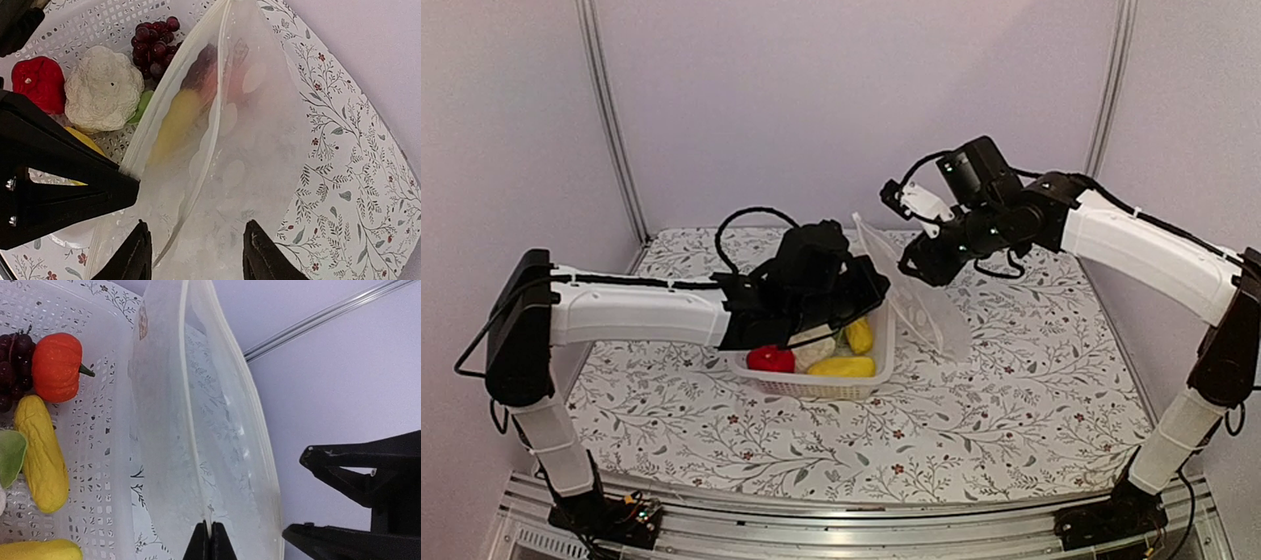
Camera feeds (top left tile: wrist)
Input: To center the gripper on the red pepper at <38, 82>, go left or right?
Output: Left
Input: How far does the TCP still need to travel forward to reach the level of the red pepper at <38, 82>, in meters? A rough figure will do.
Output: 0.18 meters
